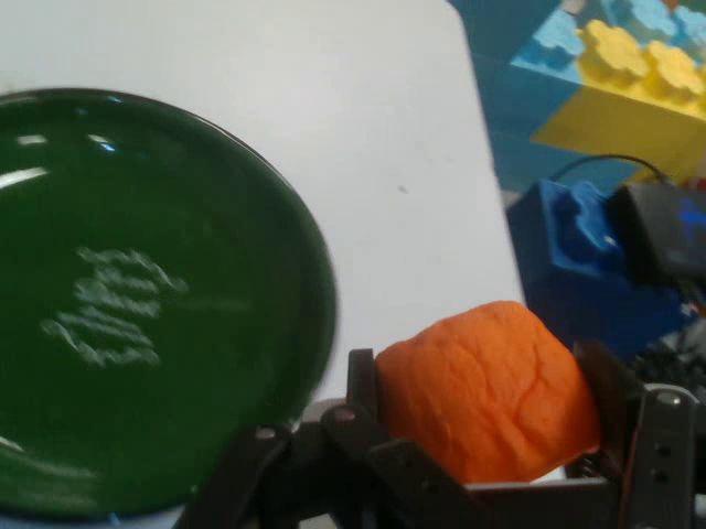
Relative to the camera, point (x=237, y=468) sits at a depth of one hundred seventeen millimetres.
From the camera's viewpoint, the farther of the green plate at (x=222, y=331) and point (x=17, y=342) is the green plate at (x=222, y=331).
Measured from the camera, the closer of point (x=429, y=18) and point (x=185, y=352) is point (x=185, y=352).
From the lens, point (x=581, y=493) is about one hundred fifteen millimetres away.
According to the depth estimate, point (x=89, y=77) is three hundred ninety-seven millimetres from the camera.
